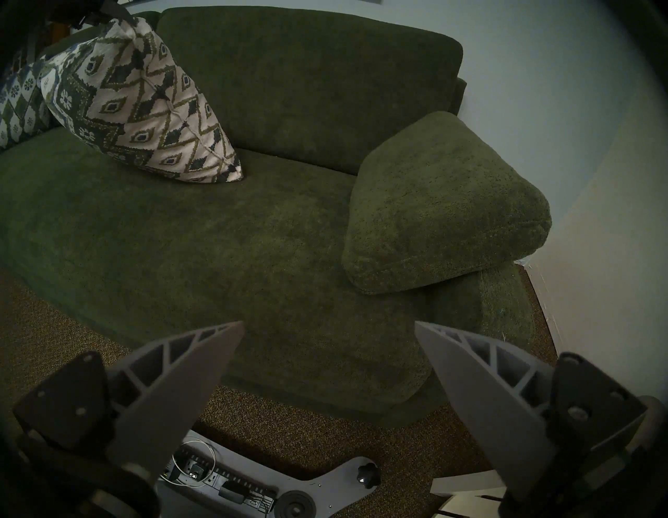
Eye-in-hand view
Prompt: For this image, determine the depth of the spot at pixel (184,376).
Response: 0.072m

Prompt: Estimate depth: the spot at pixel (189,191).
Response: 0.557m

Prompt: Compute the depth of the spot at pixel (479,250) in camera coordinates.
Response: 0.308m

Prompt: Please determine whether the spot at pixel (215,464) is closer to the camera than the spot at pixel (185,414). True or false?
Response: false

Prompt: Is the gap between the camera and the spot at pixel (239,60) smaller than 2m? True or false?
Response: true

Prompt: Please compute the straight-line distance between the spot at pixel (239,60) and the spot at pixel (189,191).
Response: 0.442m

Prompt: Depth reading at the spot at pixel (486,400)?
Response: 0.062m

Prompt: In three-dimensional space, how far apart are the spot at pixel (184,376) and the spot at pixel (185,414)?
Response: 0.013m

